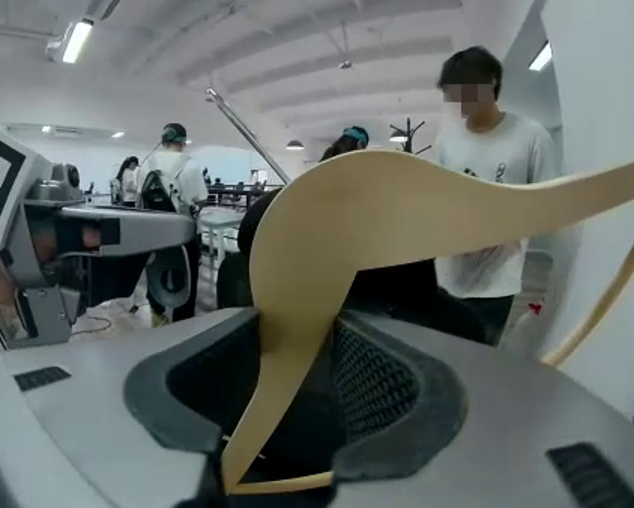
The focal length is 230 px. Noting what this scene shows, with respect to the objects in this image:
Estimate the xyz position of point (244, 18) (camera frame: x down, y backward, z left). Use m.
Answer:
(-3.373, -2.117, 1.023)

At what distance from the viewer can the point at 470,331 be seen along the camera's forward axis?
30.9 cm

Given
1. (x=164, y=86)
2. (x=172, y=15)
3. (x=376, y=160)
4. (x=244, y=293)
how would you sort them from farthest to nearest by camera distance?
(x=164, y=86) → (x=172, y=15) → (x=244, y=293) → (x=376, y=160)

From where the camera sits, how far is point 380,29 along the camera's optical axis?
2.414 m

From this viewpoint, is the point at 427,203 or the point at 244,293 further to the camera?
the point at 244,293

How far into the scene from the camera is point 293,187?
3.91 inches

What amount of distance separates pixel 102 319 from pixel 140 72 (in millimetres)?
4718

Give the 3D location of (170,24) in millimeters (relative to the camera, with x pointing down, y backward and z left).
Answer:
(-3181, -1826, 2098)

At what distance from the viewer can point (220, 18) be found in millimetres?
1816

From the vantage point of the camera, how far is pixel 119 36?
1749 millimetres

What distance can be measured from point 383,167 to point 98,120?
5.656 metres

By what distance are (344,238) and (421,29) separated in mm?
4378

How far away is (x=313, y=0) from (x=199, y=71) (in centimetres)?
287.7

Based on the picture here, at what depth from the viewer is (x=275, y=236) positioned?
0.343 feet

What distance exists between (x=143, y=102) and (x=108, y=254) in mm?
5682

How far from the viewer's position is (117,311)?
169.1 cm

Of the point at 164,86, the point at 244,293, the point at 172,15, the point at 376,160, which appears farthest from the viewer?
the point at 164,86

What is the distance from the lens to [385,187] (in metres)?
0.100

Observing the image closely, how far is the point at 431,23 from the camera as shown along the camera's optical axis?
2.137m

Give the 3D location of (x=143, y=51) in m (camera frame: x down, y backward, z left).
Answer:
(-3.358, -2.297, 3.028)

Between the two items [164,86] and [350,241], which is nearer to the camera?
[350,241]

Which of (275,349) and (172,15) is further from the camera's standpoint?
(172,15)

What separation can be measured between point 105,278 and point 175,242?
3.09 inches
